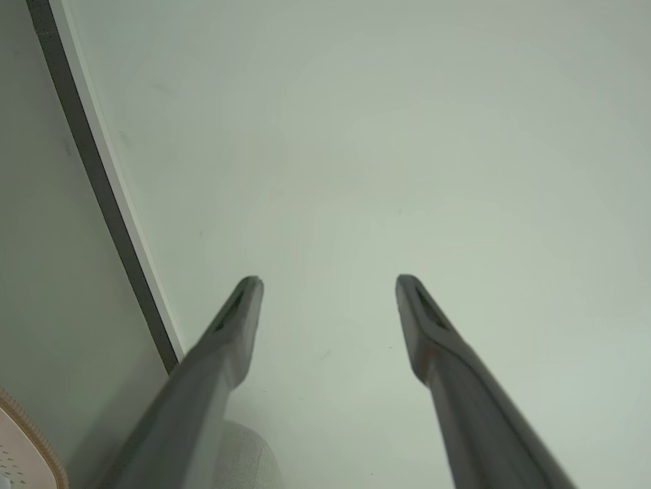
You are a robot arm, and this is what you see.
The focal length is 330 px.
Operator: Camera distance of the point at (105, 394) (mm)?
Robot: 650 millimeters.
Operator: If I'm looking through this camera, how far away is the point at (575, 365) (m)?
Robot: 0.803 meters.
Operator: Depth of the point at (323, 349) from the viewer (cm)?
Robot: 81.5 centimeters.
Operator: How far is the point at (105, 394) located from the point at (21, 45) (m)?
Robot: 0.650 meters.
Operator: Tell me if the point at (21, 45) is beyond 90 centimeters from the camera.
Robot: No.
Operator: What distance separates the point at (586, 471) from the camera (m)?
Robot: 0.995 meters.
